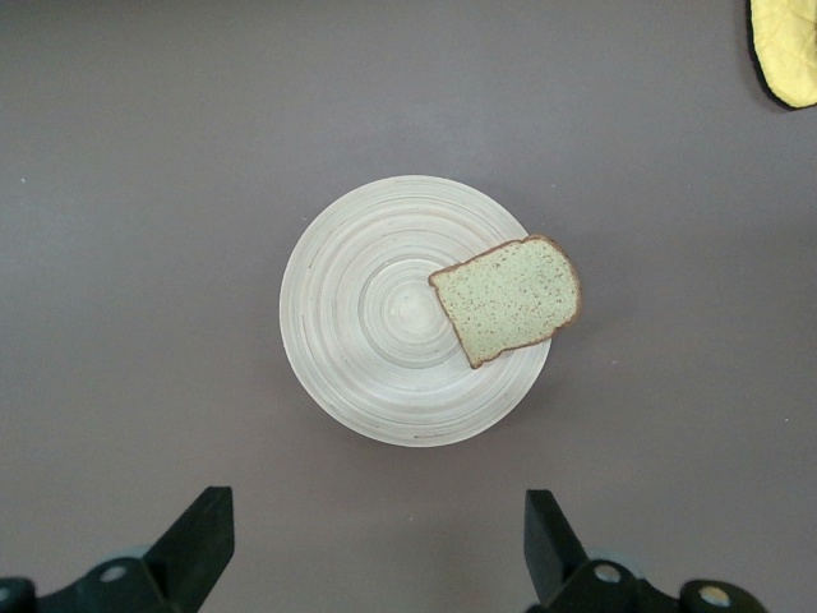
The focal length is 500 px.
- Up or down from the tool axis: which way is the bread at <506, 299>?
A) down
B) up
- B)
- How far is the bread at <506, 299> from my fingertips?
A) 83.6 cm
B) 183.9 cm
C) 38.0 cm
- C)
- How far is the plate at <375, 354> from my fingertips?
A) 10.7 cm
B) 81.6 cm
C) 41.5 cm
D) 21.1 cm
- C)
